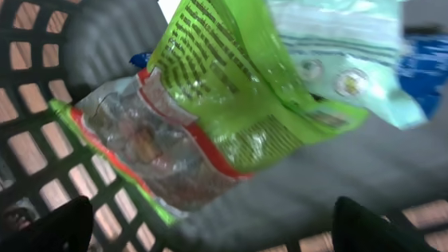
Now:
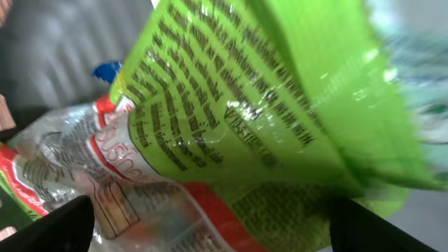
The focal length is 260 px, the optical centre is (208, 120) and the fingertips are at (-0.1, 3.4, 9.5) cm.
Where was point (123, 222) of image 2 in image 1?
[152, 155]
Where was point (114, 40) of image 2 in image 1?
[136, 37]
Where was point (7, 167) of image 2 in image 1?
[78, 121]
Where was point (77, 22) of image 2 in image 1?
[109, 27]
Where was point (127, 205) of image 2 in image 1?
[154, 143]
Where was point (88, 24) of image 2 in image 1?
[117, 28]
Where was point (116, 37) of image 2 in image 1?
[137, 35]
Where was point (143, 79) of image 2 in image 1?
[167, 55]
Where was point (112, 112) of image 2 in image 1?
[148, 77]
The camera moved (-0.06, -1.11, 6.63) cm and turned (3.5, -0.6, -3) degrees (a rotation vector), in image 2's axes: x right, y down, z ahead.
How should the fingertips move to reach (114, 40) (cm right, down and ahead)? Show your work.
In image 1: (136, 37)
Lens distortion: small
Without the rotation = (136, 37) rotated by (-3.5, 0.6, 3) degrees = (144, 51)
Parallax in x = 144 - 114 = 30 px
Pixels from centre = 144 - 208 = -64 px
Depth = (focal length · move right - pixels from centre · move ahead) / parallax = (260 · (-0.06) - (-64) · 6.63) / 30 = (-15.6 - (-424.32)) / 30 = 408.72 / 30 = 13.6 cm
Right of the camera = (x - centre x) · depth / focal length = (114 - 208) · 13.6 / 260 = -4.9 cm
Down from the camera = (y - centre y) · depth / focal length = (40 - 120) · 13.6 / 260 = -4.2 cm
Offset = (right, down, depth) - fingertips = (-4.9, -4.2, 13.6) - (-0.1, 3.4, 9.5) = (-4.8, -7.6, 4.1) cm
Between the fingers? no
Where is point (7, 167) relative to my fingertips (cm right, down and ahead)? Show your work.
In image 1: (78, 121)
Lens distortion: small
Without the rotation = (78, 121) rotated by (-3.5, 0.6, 3) degrees = (81, 130)
Parallax in x = 81 - 7 = 74 px
Pixels from centre = 81 - 208 = -127 px
Depth = (focal length · move right - pixels from centre · move ahead) / parallax = (260 · (-0.06) - (-127) · 6.63) / 74 = (-15.6 - (-842.01)) / 74 = 826.41 / 74 = 11.2 cm
Right of the camera ≈ -8.8 cm
Down from the camera ≈ 2.1 cm
Offset = (right, down, depth) - fingertips = (-8.8, 2.1, 11.2) - (-0.1, 3.4, 9.5) = (-8.7, -1.3, 1.7) cm
Between the fingers? no
